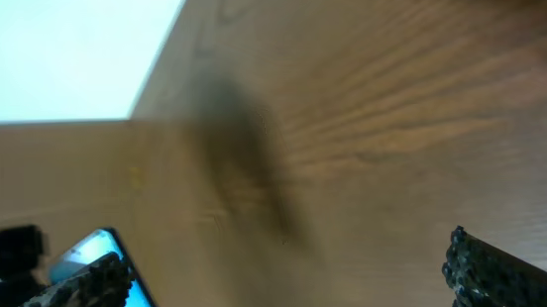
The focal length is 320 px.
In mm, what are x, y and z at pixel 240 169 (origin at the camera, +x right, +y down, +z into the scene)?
(-43, 21, 421)

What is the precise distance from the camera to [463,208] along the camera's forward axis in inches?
7.87

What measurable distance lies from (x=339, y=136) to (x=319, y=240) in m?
0.104

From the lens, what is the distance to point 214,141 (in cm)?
47.4

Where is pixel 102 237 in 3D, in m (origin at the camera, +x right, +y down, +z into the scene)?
(-0.141, 0.069, 0.263)

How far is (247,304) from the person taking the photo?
440 mm

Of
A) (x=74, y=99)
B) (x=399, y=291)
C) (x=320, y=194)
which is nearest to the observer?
(x=399, y=291)

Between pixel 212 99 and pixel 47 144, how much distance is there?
1.923 feet

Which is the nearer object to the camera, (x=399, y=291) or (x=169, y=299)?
(x=399, y=291)

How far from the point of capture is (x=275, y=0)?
33.1 cm

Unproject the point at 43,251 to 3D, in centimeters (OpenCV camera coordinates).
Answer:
(-21.1, 8.9, 29.2)

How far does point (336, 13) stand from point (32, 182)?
2.722ft

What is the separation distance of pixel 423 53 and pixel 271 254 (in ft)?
0.887

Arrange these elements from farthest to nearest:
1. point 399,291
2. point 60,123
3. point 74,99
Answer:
point 60,123, point 74,99, point 399,291

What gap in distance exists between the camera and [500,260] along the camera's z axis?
73 millimetres

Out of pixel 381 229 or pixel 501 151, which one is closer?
pixel 501 151

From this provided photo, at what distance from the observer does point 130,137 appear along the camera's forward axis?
0.907 m

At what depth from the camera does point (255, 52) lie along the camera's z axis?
1.212 ft

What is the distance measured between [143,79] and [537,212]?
0.726m

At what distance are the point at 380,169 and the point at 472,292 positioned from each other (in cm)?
17.1

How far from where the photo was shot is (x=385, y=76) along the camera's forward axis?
236 millimetres

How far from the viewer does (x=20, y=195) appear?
0.752m
